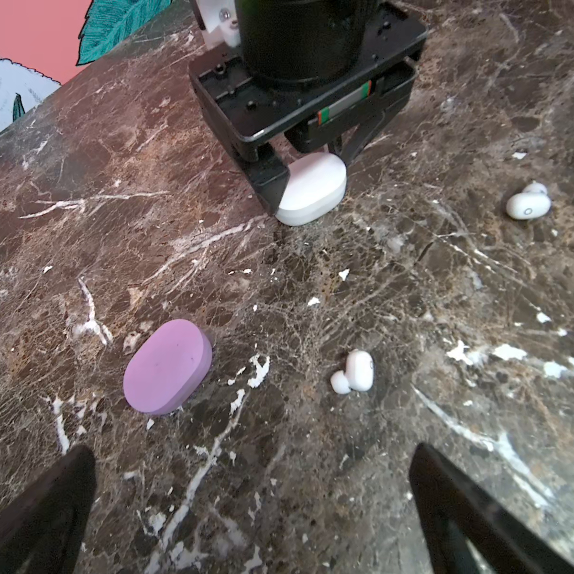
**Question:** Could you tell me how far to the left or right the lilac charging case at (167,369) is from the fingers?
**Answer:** My estimate is 4.8 cm to the left.

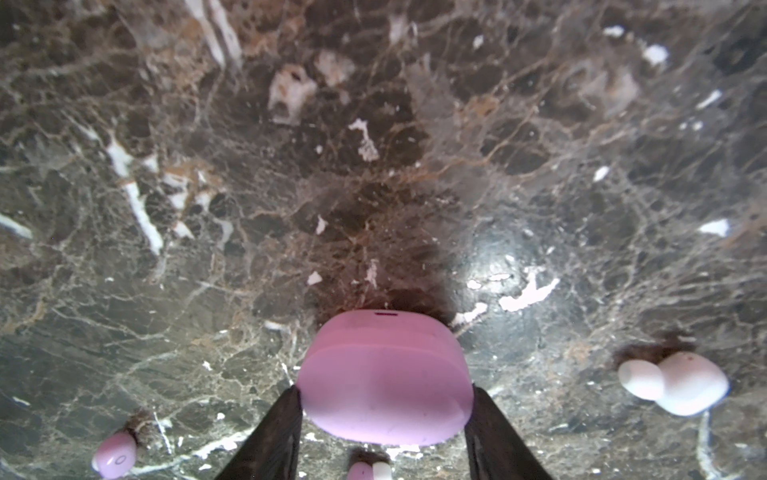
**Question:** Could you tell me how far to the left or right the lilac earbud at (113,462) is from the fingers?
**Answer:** My estimate is 13.7 cm to the left.

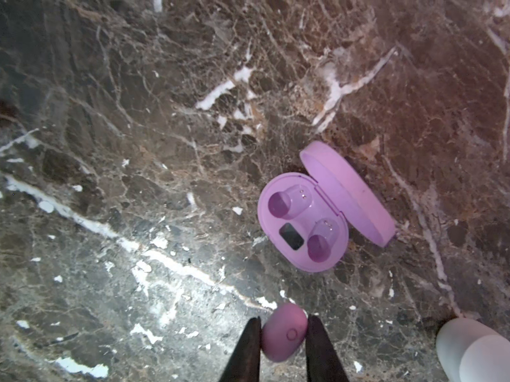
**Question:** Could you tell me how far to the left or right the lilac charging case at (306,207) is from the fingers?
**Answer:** My estimate is 1.6 cm to the right.

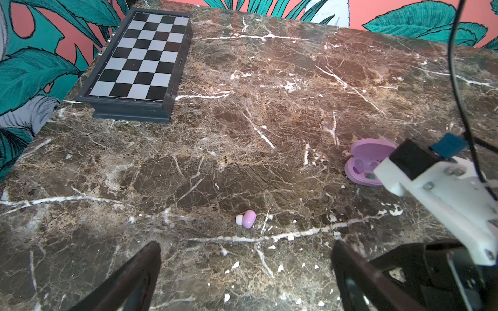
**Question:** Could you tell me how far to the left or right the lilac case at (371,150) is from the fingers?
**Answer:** My estimate is 19.0 cm to the right.

